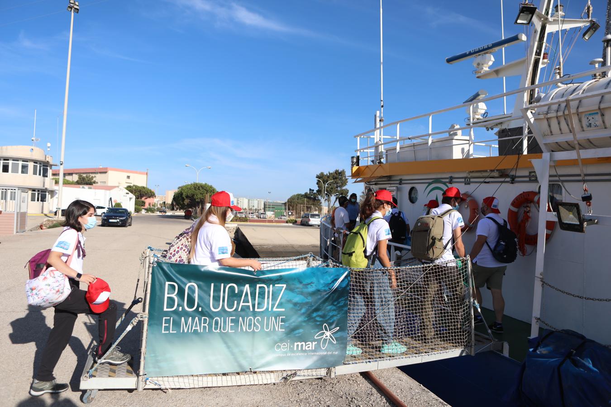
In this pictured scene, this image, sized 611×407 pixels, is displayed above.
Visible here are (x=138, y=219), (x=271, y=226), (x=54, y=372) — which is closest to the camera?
(x=54, y=372)

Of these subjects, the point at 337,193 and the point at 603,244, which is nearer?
the point at 603,244

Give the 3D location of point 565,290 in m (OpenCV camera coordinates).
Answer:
(3.51, 1.18, 5.37)

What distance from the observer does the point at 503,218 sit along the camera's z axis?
6.14 meters

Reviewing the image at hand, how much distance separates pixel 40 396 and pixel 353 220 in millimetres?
6454

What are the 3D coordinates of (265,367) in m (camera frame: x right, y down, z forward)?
(-0.38, 1.55, 3.76)

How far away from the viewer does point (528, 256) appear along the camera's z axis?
19.7ft

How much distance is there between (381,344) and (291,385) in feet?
3.57

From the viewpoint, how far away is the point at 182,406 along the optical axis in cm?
343

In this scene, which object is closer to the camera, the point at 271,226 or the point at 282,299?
the point at 282,299

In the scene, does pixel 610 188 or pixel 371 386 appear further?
pixel 610 188

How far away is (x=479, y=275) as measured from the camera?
18.3ft

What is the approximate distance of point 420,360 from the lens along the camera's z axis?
4289 mm

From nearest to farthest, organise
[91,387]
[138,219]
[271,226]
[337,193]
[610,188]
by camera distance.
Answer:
[91,387] → [610,188] → [271,226] → [138,219] → [337,193]

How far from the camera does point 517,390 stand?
377cm

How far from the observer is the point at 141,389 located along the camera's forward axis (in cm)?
350

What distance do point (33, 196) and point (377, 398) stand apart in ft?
160

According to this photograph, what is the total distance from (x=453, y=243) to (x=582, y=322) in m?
2.05

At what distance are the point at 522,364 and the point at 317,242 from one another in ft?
53.1

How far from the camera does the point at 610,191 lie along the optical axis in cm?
502

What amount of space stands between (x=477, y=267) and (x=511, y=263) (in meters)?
1.10

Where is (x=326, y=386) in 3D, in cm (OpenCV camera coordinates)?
(20, 180, 391)

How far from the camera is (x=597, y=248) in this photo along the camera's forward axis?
5098 millimetres
